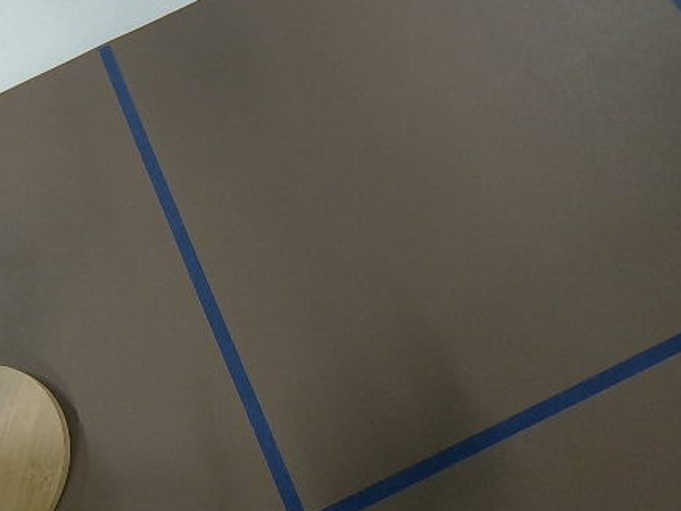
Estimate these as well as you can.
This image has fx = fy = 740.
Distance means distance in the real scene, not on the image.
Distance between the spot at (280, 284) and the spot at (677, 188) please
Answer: 10.7 inches.
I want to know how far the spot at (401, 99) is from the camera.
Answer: 21.4 inches.
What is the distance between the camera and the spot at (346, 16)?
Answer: 22.6 inches.
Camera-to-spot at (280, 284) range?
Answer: 19.9 inches.
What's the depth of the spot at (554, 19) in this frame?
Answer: 21.8 inches.
